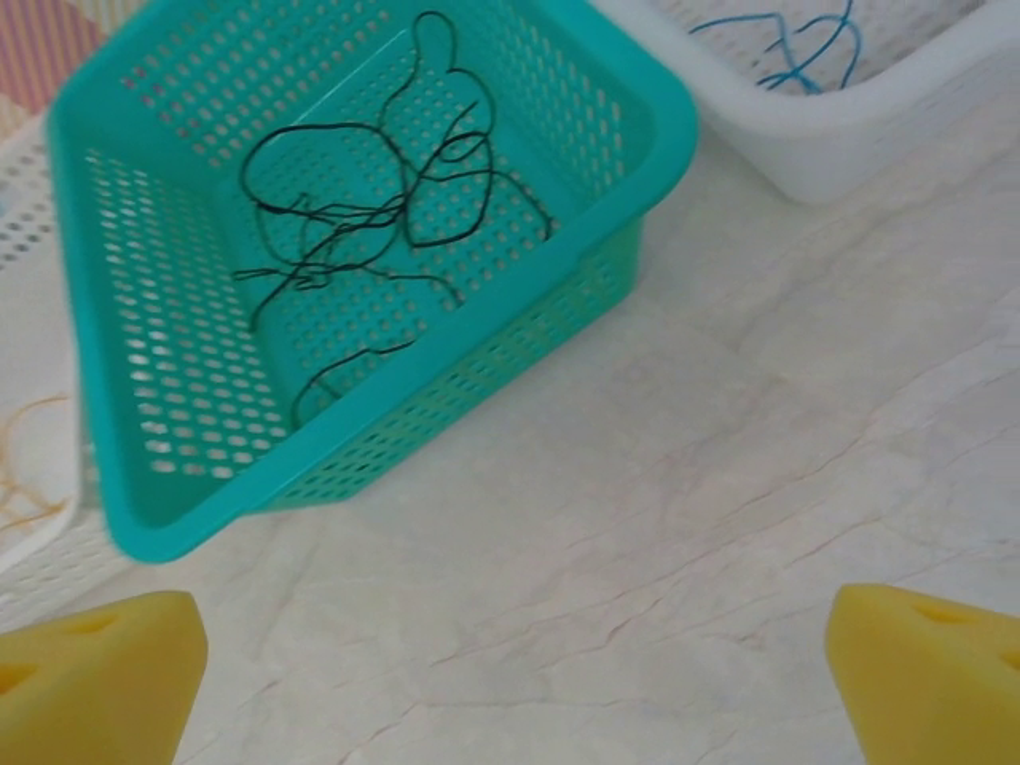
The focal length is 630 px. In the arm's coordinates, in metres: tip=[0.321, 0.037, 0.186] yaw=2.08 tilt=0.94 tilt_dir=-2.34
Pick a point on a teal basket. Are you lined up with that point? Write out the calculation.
Teal basket: at (203, 445)
Spot straight below the gripper: (683, 646)
Offset right in the image ≈ -0.195 m
Offset up in the image ≈ 0.088 m
Image right, in the arm's axes = (cos(yaw), sin(yaw)) = (cos(2.08), sin(2.08)) = (-0.487, 0.873)
Image up, in the arm's axes = (-sin(yaw), cos(yaw)) = (-0.873, -0.487)
Move = offset right * image right + offset up * image up = -0.195 * (-0.487, 0.873) + 0.088 * (-0.873, -0.487) = (0.018, -0.213) m
Goal = tip + move = (0.321, 0.037) + (0.018, -0.213) = (0.339, -0.176) m
Distance to move = sqrt(0.018^2 + (-0.213)^2) = 0.214 m
Lined up (within 0.02 m)? 0.214 >= 0.02, so no
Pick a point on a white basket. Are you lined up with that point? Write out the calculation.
White basket: at (941, 56)
Spot straight below the gripper: (683, 646)
Offset right in the image ≈ 0.103 m
Offset up in the image ≈ 0.145 m
Image right, in the arm's axes = (cos(yaw), sin(yaw)) = (cos(2.08), sin(2.08)) = (-0.487, 0.873)
Image up, in the arm's axes = (-sin(yaw), cos(yaw)) = (-0.873, -0.487)
Move = offset right * image right + offset up * image up = 0.103 * (-0.487, 0.873) + 0.145 * (-0.873, -0.487) = (-0.177, 0.019) m
Goal = tip + move = (0.321, 0.037) + (-0.177, 0.019) = (0.144, 0.056) m
Distance to move = sqrt((-0.177)^2 + 0.019^2) = 0.178 m
Lined up (within 0.02 m)? 0.178 >= 0.02, so no
